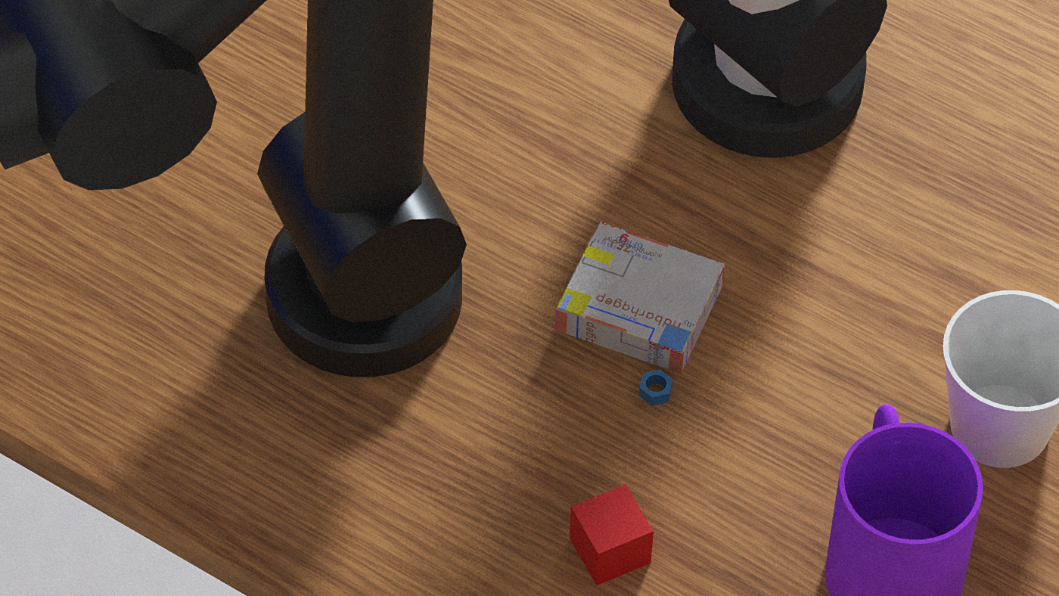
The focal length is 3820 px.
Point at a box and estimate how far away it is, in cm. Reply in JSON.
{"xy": [640, 297], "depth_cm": 244.4}
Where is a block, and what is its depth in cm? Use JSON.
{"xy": [611, 535], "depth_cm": 232.8}
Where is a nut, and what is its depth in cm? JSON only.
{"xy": [656, 379], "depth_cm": 243.3}
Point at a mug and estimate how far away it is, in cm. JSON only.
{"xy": [905, 503], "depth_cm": 236.2}
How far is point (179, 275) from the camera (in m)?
2.480
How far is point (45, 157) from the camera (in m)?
2.533
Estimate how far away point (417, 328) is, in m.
2.416
